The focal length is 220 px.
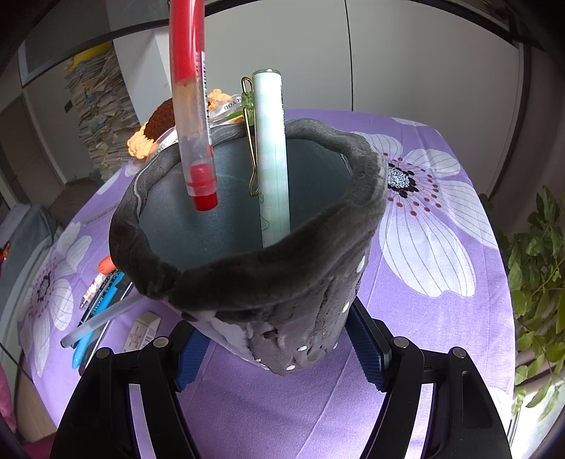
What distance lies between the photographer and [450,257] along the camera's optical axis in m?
0.132

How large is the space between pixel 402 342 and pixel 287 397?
0.066 metres

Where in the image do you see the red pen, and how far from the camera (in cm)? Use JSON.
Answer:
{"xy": [192, 106], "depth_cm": 4.8}

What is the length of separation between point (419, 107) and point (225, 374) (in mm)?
684

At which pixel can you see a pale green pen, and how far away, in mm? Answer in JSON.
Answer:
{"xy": [274, 159], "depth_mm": 60}

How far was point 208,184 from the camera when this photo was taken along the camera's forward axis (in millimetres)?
63

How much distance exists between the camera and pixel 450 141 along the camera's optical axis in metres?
0.452

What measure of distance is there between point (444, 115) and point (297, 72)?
0.431m

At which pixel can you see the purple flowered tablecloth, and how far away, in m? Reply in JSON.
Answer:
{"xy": [424, 318], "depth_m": 0.110}

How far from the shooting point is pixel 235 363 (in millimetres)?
110

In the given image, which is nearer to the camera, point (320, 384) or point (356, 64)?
point (320, 384)

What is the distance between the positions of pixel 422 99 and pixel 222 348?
26.59 inches

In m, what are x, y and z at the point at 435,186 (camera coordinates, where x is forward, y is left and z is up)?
(0.186, -0.166, 0.059)

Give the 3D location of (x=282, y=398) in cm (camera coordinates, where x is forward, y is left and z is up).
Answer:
(9.4, -0.1, -8.3)

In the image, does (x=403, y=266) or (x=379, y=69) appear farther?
(x=379, y=69)

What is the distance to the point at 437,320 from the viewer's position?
0.349 feet

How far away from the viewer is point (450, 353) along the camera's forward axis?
0.060m

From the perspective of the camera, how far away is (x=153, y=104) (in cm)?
57.2

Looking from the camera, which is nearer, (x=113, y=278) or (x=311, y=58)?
(x=113, y=278)

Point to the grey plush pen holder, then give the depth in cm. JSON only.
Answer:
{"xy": [283, 290], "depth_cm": 3.9}

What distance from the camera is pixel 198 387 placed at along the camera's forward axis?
0.101 meters

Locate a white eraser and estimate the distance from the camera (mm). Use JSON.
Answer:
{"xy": [143, 330], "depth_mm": 117}
